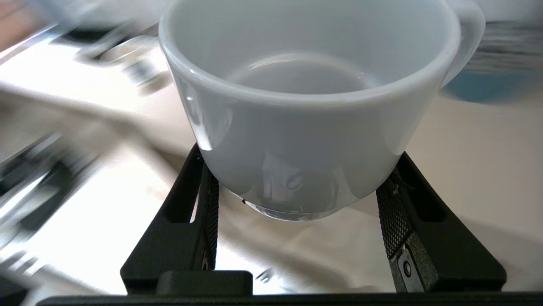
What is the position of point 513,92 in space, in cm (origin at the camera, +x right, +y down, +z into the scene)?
(33.4, -8.4, 38.0)

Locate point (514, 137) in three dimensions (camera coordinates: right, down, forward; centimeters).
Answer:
(30.1, -1.9, 34.0)

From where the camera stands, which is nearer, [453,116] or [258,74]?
[258,74]

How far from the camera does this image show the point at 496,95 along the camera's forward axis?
385 millimetres

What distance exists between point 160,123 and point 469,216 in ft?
1.77

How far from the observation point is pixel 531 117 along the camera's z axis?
0.35 meters

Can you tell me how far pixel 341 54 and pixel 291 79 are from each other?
0.02 m

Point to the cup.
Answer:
[305, 111]

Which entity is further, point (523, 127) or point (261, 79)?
point (523, 127)

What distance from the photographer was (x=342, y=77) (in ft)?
0.37

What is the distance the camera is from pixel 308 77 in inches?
4.52

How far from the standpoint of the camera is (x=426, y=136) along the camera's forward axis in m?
0.37

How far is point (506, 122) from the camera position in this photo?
35.5 cm

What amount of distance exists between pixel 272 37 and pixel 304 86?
24 millimetres

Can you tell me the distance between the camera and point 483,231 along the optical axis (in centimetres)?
31.3

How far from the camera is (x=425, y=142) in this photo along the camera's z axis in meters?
0.37
